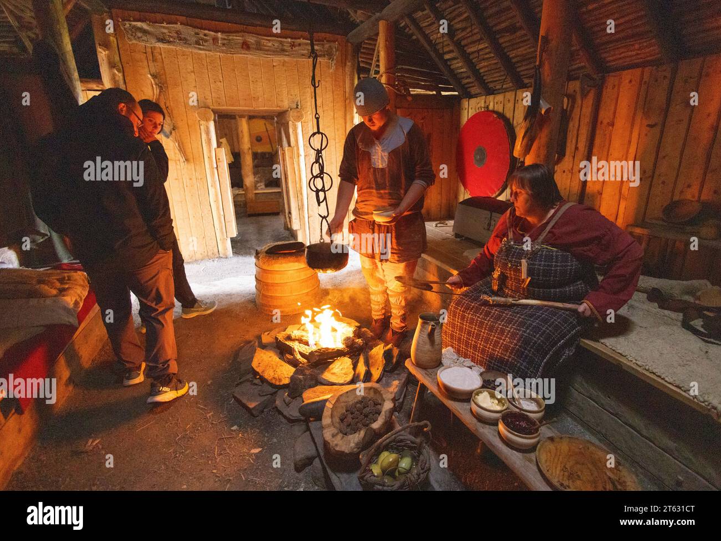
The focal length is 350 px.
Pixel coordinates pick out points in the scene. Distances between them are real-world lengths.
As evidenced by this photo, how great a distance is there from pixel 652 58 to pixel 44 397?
7.98 meters

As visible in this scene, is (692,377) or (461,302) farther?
(461,302)

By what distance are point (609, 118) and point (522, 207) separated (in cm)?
403

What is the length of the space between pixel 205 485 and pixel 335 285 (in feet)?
12.8

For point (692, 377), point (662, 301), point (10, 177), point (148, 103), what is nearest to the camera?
point (692, 377)

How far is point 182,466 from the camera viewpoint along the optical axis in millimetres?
2706

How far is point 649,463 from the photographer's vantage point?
8.15ft

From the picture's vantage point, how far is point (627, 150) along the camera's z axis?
5.10 metres

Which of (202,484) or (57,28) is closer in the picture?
(202,484)

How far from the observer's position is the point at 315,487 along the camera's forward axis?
8.19ft

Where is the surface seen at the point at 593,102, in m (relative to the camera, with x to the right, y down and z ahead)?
(3.70, -2.66, 5.50)

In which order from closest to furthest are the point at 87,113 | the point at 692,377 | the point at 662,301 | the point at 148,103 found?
the point at 692,377 → the point at 87,113 → the point at 662,301 → the point at 148,103

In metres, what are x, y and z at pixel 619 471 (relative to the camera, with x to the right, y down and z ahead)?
(1.30, 1.01, 1.73)

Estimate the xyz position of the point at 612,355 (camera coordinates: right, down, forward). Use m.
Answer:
(1.86, 0.62, 2.55)

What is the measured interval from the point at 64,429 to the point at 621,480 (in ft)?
13.6

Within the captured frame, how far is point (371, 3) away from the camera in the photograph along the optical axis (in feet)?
18.4

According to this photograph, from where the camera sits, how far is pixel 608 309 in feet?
8.35

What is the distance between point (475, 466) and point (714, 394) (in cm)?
156

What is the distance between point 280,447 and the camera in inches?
113

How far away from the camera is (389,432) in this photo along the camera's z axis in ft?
7.84

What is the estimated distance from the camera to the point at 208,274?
673cm

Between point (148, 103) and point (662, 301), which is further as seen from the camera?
point (148, 103)

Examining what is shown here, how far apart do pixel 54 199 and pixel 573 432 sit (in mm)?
4663
